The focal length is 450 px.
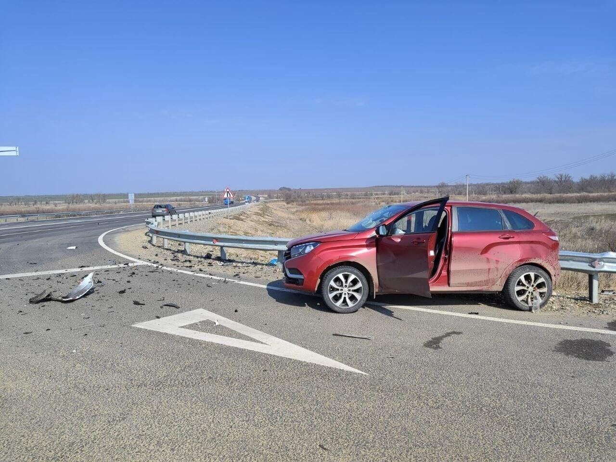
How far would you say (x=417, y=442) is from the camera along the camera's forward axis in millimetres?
3199

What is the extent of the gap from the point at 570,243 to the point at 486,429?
16832 millimetres

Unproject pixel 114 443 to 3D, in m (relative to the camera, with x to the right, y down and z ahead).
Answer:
(-1.40, 1.53, 3.22)

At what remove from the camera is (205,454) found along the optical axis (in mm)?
3068

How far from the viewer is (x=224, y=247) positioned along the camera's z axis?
1217cm

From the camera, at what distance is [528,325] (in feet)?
19.9

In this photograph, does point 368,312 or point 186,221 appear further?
point 186,221

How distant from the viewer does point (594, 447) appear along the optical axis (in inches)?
124

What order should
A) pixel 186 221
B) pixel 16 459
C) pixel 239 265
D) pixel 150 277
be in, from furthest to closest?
1. pixel 186 221
2. pixel 239 265
3. pixel 150 277
4. pixel 16 459

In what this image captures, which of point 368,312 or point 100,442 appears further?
point 368,312

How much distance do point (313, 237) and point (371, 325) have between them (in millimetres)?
1766

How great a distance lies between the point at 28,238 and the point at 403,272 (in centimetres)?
1939

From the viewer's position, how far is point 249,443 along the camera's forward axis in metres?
3.19

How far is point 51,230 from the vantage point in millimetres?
24875

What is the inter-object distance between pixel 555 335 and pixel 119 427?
5100 millimetres

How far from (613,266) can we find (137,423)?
7.27 metres

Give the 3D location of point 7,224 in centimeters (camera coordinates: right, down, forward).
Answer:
(-2155, -43, 3200)

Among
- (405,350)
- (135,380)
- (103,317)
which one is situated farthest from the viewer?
(103,317)

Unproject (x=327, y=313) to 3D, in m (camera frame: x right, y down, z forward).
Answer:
(0.30, 1.25, 6.81)

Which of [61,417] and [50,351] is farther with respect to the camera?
[50,351]

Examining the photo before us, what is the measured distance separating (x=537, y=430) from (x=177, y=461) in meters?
2.65

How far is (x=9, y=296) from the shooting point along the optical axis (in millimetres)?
8141

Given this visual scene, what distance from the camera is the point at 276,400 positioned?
152 inches
